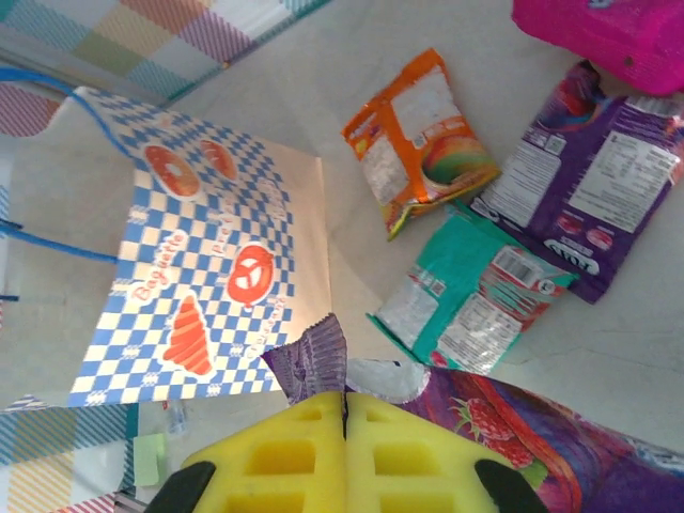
**Question:** So how far is point (575, 113) from point (388, 407) (centimetres)? Reply in plain English.
**Answer:** Roughly 32.0 cm.

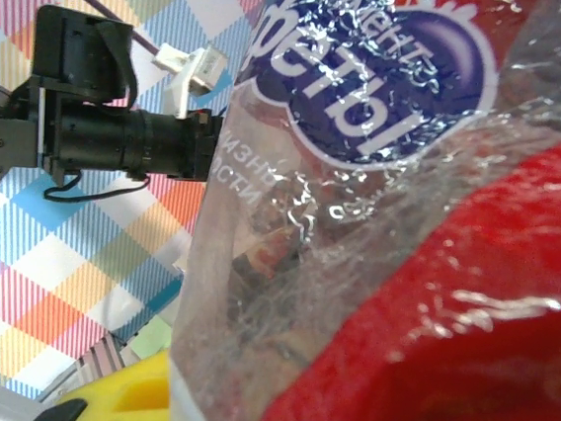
**Question:** So how far is point (95, 106) from point (208, 131) (centimetres)? Reply in plain English.
**Answer:** Roughly 9.6 cm.

